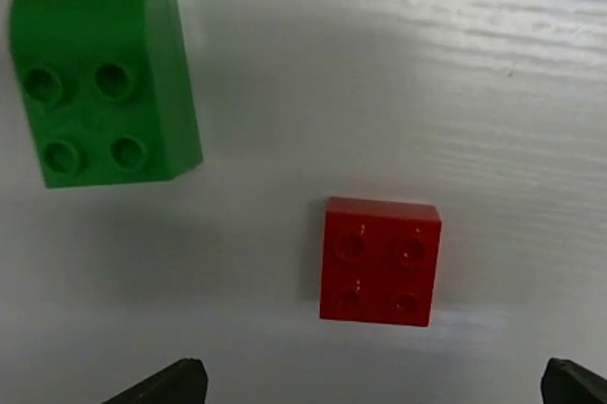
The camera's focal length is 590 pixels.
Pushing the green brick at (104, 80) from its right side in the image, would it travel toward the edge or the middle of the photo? the edge
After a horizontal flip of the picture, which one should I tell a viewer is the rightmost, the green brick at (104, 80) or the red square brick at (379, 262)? the green brick
